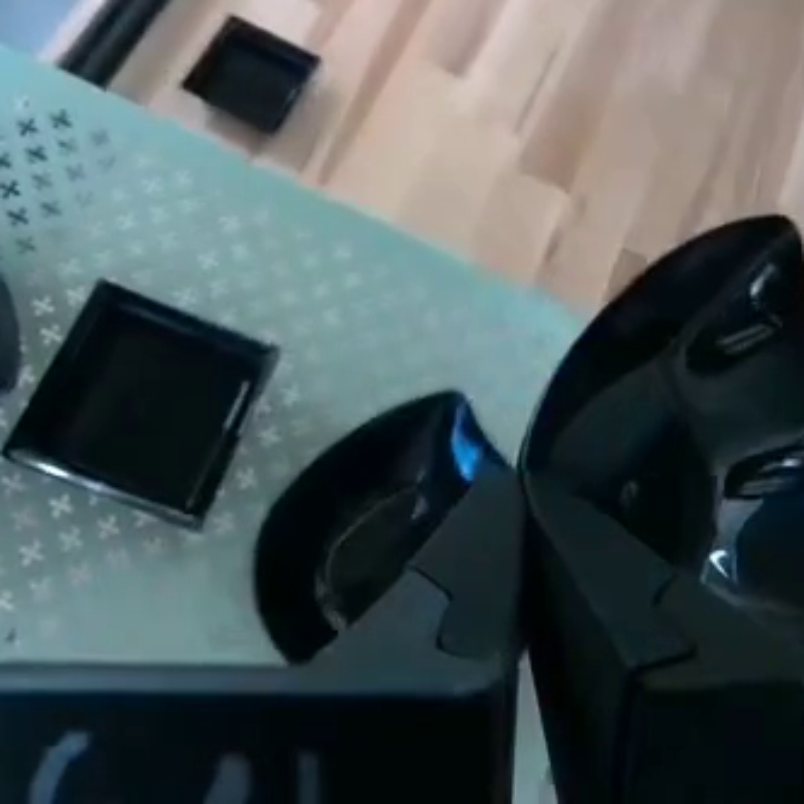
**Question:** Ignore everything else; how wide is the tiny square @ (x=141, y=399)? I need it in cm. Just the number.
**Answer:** 6.2

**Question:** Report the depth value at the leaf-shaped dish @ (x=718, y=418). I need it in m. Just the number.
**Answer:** 0.123

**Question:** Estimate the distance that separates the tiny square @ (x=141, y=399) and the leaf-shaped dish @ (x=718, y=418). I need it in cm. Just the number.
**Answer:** 18.7

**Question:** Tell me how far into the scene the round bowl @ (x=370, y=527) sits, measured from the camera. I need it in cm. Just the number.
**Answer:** 24.0

